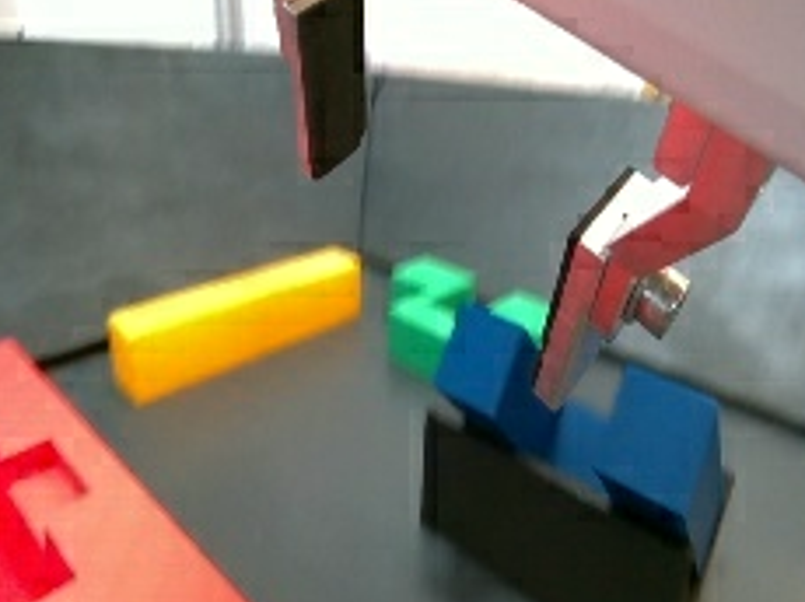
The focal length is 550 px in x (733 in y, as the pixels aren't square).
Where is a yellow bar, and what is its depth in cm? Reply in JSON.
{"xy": [162, 344], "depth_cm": 35.6}
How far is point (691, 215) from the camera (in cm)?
8.7
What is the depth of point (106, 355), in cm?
40.7
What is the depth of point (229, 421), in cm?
34.3
